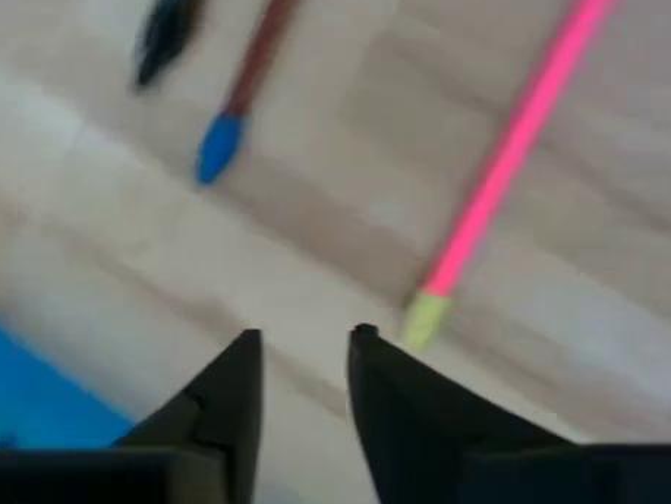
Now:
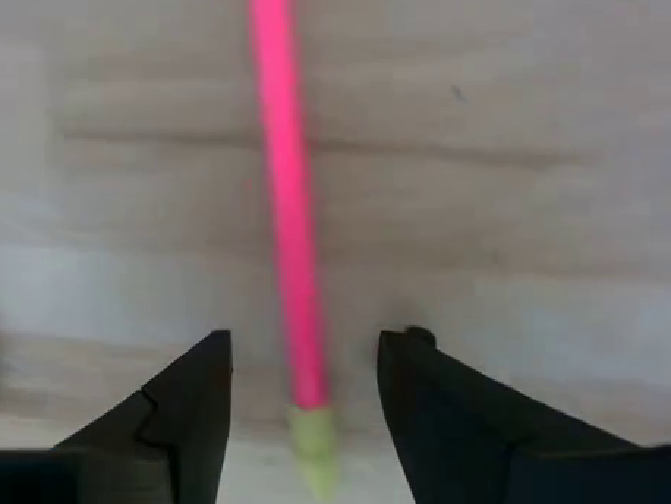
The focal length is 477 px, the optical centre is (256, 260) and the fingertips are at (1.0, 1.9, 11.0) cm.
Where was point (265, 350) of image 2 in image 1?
[419, 245]
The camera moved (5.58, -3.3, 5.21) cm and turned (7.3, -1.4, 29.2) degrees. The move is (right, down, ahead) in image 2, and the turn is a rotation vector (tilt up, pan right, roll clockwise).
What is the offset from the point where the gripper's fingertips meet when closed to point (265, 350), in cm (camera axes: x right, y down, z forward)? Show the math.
In image 1: (419, 245)
Lens distortion: small
With the camera's turn undone = (419, 245) rotated by (-7.3, 1.4, -29.2) degrees = (417, 223)
Shift in x = 417 − 265 = 152 px
Pixels from centre = 417 − 256 = 161 px
Depth = (focal length × move right − pixels from centre × move ahead) / shift = (477 × 5.58 − 161 × 5.21) / 152 = (2661.66 − 838.81) / 152 = 1822.85 / 152 = 12.0 cm
Right of the camera = (x − centre x) × depth / focal length = (265 − 256) × 12.0 / 477 = 0.2 cm
Down from the camera = (y − centre y) × depth / focal length = (350 − 260) × 12.0 / 477 = 2.3 cm
From the fingertips = (right, down, depth) − fingertips = (0.2, 2.3, 12.0) − (1.0, 1.9, 11.0) = (-0.8, 0.4, 1.0) cm
Is that point where the fingertips would close? maybe
